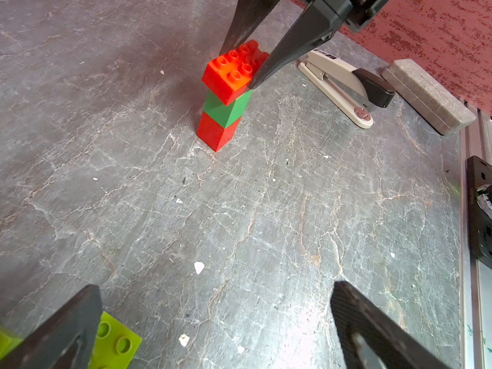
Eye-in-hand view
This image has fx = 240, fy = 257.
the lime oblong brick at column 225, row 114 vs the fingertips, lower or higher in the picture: Higher
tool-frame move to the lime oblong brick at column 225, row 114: Right by 0.3 in; up by 0.8 in; forward by 6.5 in
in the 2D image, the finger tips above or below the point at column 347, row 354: Above
